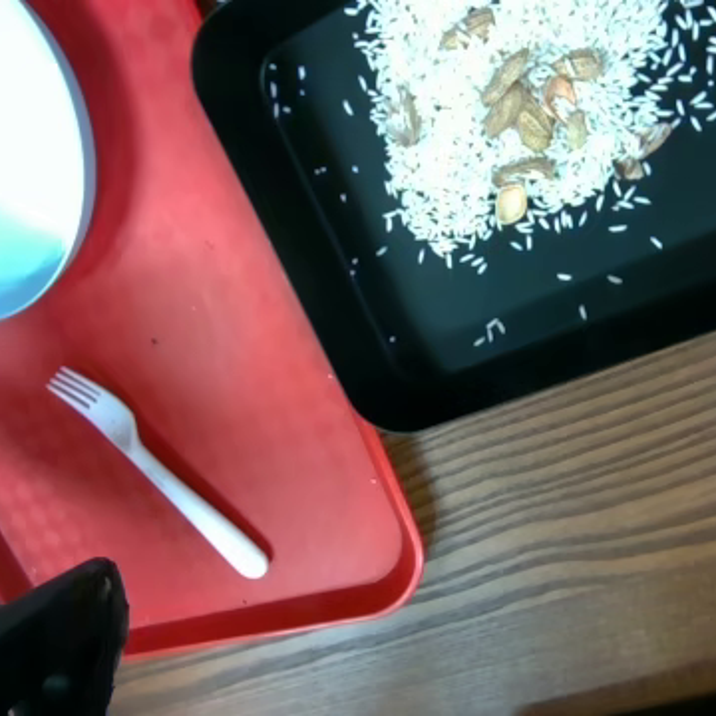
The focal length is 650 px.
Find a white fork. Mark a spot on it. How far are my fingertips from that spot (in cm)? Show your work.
Where the fingertips would meet: at (432, 593), depth ≈ 9.5 cm
White fork: at (92, 400), depth ≈ 35.6 cm
Forward = object depth − fingertip depth = 35.6 − 9.5 = 26.1 cm
Right of the fingertips ≈ -18.9 cm
Down from the fingertips ≈ -1.0 cm
Total distance = √(forward² + right² + down²) = √(26.1² + (-18.9)² + (-1.0)²) = 32.2 cm
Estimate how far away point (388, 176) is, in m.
0.284
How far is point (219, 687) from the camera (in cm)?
41.7
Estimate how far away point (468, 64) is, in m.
0.261
